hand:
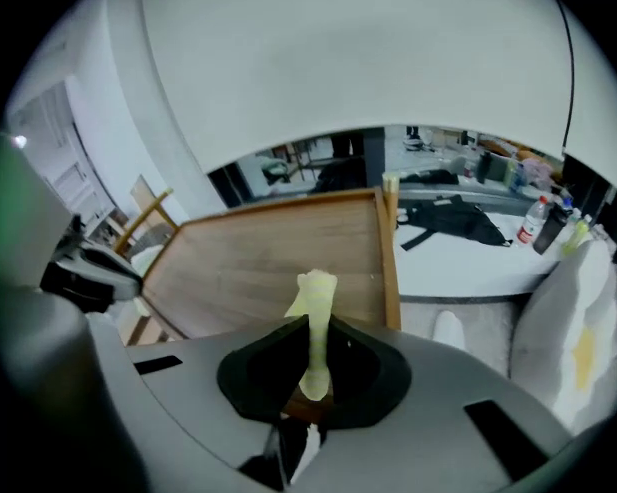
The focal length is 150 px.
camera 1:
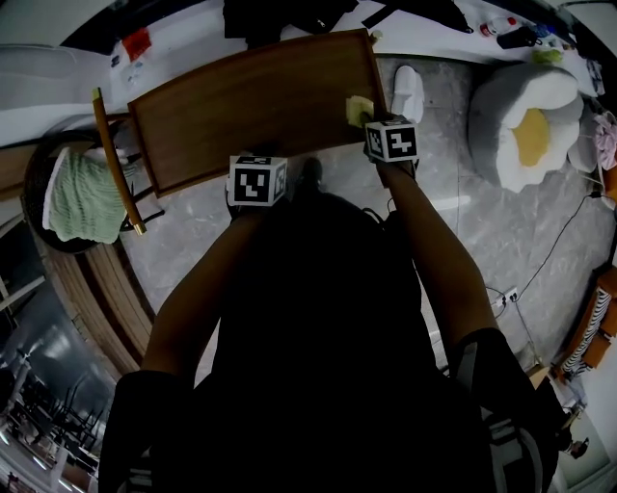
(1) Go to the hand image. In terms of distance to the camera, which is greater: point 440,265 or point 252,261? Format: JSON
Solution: {"value": "point 440,265"}
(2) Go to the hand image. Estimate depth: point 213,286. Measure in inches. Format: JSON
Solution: {"value_in": 8.8}
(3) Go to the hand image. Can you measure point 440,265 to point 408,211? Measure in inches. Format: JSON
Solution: {"value_in": 10.7}
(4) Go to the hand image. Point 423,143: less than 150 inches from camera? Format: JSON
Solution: {"value": true}
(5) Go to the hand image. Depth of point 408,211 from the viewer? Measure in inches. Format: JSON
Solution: {"value_in": 21.9}
